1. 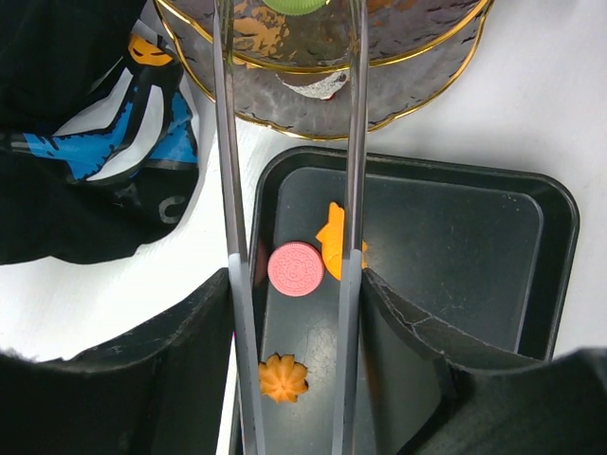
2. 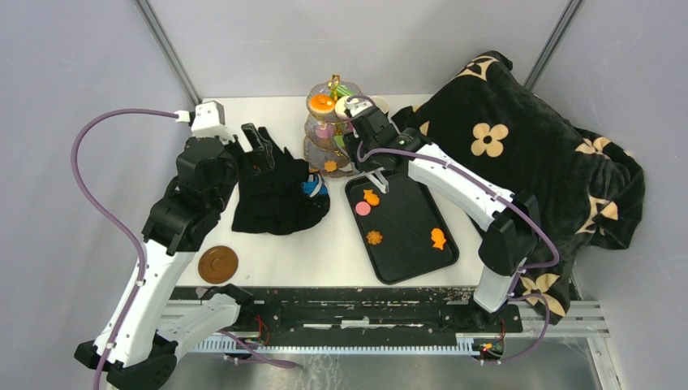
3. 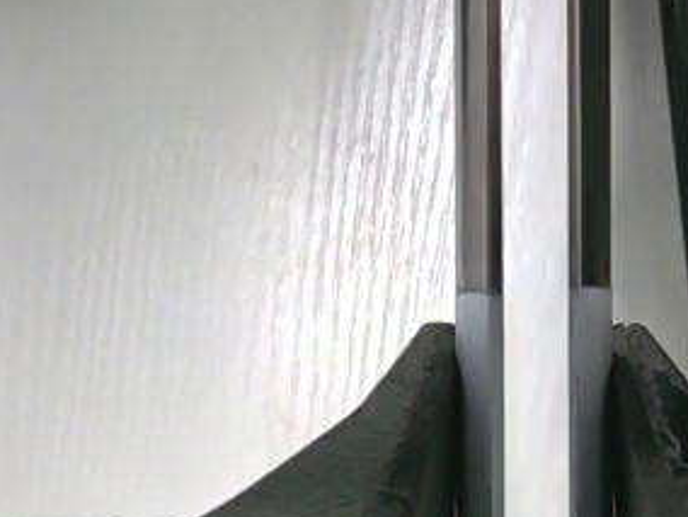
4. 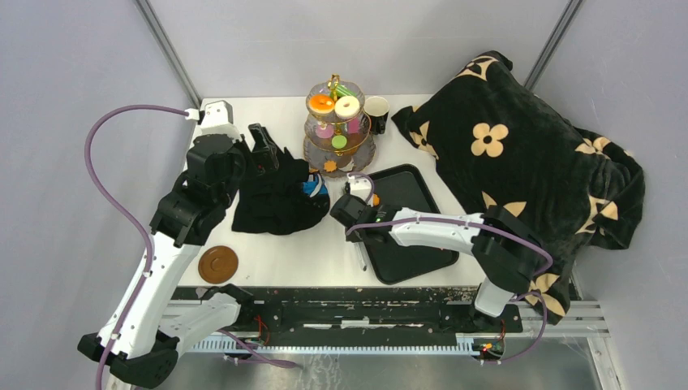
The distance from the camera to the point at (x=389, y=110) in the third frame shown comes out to 7.7 inches.
